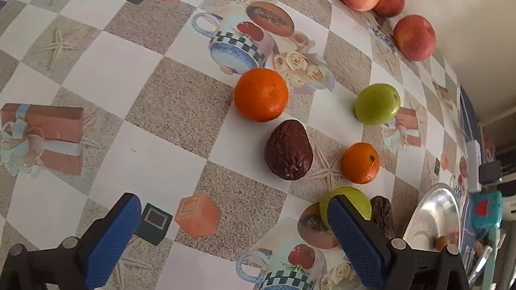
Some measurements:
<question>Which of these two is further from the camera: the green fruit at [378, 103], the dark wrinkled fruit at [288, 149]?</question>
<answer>green fruit</answer>
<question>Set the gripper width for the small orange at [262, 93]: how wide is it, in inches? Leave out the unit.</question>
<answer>1.5</answer>
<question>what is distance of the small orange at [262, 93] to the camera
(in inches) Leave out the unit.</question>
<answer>5.8</answer>
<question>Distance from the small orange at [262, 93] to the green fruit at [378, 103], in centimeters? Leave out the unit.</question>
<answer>11.2</answer>
